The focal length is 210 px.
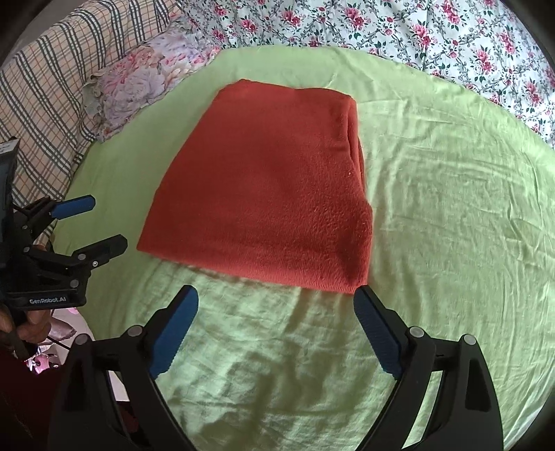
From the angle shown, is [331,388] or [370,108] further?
[370,108]

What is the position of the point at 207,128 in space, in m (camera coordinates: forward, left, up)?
(0.264, 0.096, 0.141)

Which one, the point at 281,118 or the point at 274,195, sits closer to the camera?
the point at 274,195

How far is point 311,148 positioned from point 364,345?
0.192 m

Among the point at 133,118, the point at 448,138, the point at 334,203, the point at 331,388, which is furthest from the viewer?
the point at 133,118

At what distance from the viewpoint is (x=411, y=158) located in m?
0.227

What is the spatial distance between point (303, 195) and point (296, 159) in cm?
4.7

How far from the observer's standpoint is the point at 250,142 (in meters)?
0.231

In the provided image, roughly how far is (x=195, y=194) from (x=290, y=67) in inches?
14.19

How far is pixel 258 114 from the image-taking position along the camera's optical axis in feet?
0.847

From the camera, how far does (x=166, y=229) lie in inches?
7.84

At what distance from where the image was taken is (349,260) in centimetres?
14.8

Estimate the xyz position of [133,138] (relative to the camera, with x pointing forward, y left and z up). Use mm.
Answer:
(356, 305, 195)

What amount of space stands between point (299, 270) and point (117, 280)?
0.247 meters

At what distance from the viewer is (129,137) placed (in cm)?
35.9

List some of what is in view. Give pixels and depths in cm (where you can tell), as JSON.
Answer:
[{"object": "folded rust-red garment", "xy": [267, 194], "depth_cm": 19.2}, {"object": "light green sheet", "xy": [451, 208], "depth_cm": 17.8}, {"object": "pastel flowered pillow", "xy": [139, 79], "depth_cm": 39.2}, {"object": "floral bedspread", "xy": [416, 37]}, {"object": "plaid cloth", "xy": [52, 86]}]

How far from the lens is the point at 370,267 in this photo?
0.576 ft

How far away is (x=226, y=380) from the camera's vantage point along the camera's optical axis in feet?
0.488
